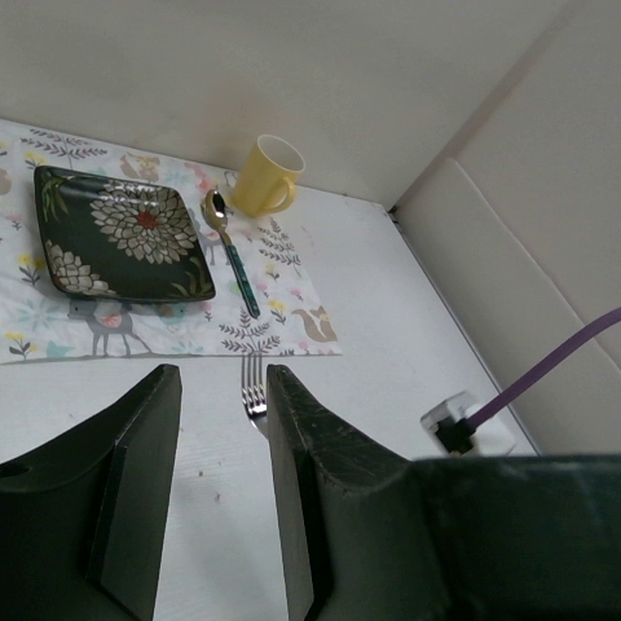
Is the target, the fork at pixel [255, 406], left or right of where the fingers are?

right

From the fingertips, how far forward (along the gripper axis) is the fork at pixel [255, 406] in inches?

approx. 7.6 in

